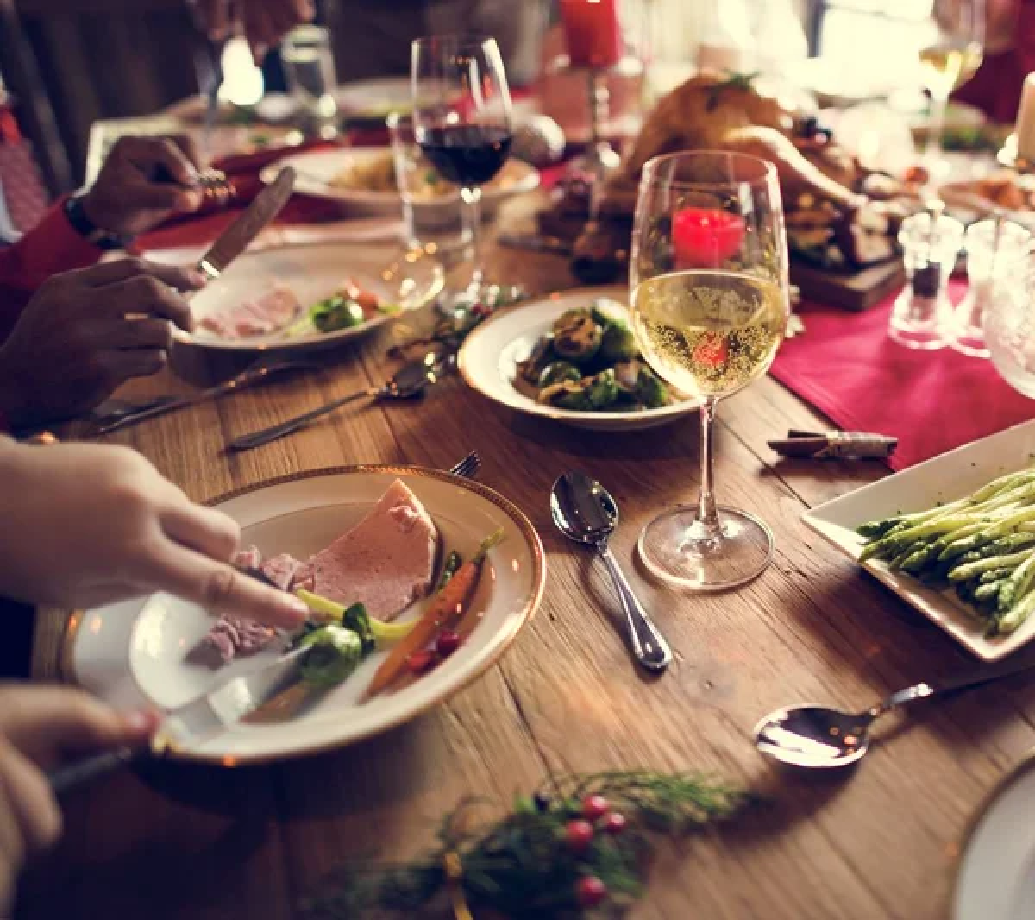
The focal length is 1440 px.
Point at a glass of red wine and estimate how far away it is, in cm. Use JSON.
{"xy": [463, 121], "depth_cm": 110.5}
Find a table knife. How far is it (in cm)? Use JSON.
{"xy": [192, 722], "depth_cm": 66.3}
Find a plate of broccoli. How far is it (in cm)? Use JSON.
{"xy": [570, 363], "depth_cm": 95.3}
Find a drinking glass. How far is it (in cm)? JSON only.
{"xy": [709, 332], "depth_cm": 76.6}
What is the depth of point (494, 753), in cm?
67.9
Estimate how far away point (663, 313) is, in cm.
78.0
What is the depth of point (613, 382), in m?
0.914
